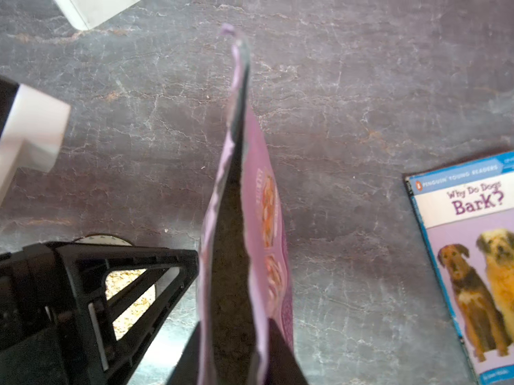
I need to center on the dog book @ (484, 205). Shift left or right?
Right.

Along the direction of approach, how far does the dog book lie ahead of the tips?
About 19.3 cm.

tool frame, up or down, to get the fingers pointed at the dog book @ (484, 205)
Down.

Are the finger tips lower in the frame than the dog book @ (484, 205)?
Yes.

